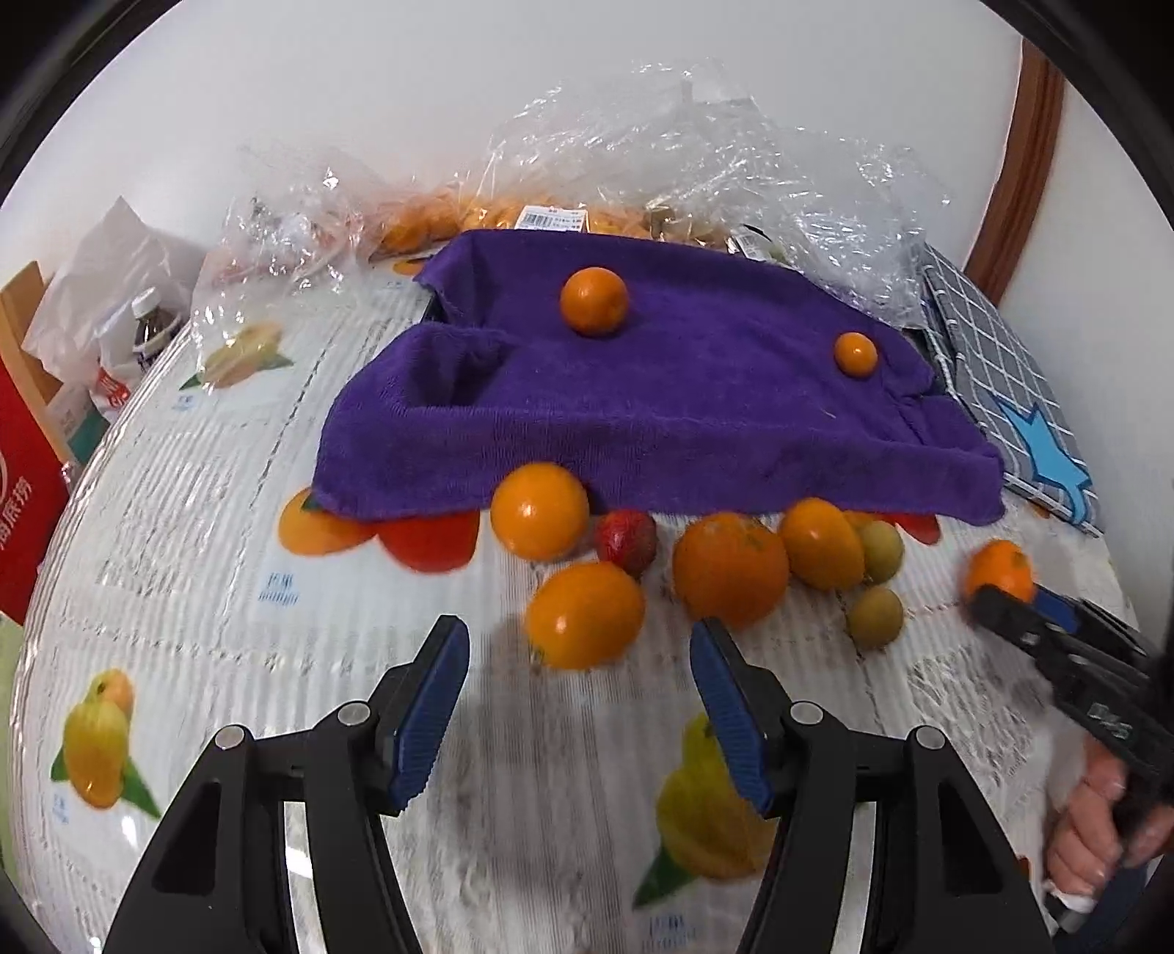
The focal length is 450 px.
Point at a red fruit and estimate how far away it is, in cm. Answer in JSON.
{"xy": [625, 534], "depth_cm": 15.2}
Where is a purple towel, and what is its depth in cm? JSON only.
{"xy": [719, 398], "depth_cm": 22.7}
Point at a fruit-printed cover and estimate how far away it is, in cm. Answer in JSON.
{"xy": [577, 816], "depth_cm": 10.9}
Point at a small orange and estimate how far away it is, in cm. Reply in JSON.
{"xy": [593, 303], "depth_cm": 22.5}
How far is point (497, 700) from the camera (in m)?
0.13
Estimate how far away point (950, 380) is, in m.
0.28
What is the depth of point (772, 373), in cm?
25.1
